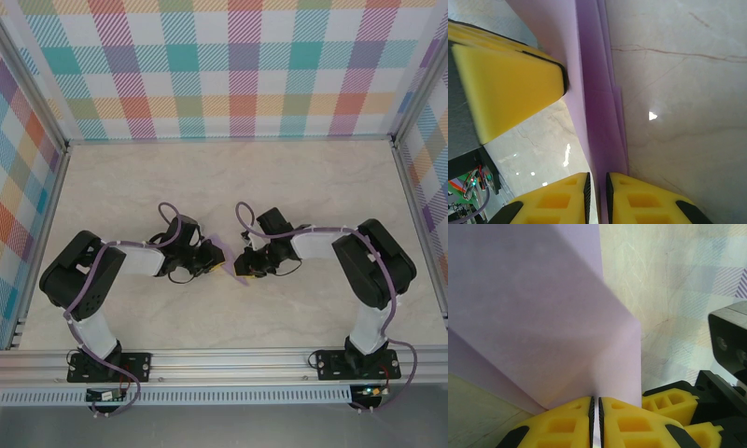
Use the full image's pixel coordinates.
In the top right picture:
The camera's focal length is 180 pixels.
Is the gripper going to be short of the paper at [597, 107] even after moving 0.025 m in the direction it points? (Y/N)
N

